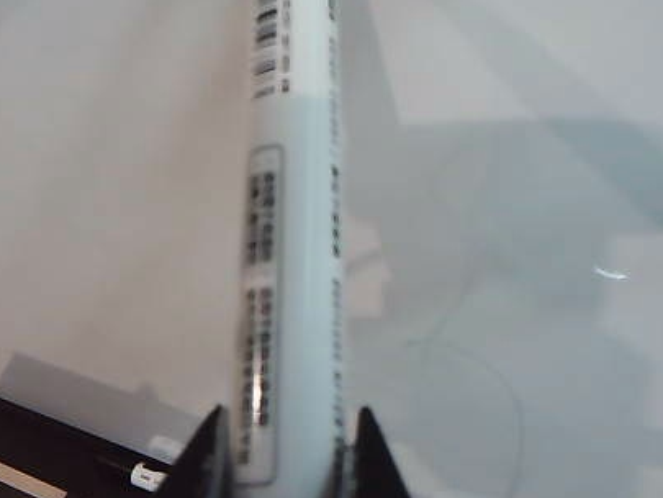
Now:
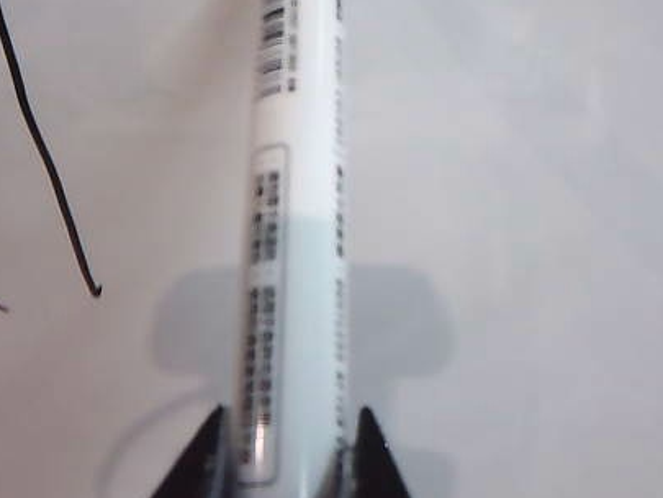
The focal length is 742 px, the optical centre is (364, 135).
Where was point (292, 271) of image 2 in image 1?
moved
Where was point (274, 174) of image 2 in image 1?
moved
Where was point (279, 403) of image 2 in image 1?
moved
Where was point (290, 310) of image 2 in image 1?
moved
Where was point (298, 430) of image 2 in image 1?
moved
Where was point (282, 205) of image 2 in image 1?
moved
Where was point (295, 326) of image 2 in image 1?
moved
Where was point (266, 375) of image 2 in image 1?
moved
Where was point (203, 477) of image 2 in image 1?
on the gripper
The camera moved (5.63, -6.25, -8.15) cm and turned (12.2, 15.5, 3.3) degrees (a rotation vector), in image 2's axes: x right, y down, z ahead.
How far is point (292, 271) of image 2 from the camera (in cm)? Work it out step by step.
Same point in image 1: it moved, so can't triangulate
Depth by eye ≈ 9.7 cm
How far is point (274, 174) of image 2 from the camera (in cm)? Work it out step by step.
Same point in image 1: it moved, so can't triangulate
Depth by eye ≈ 10.5 cm
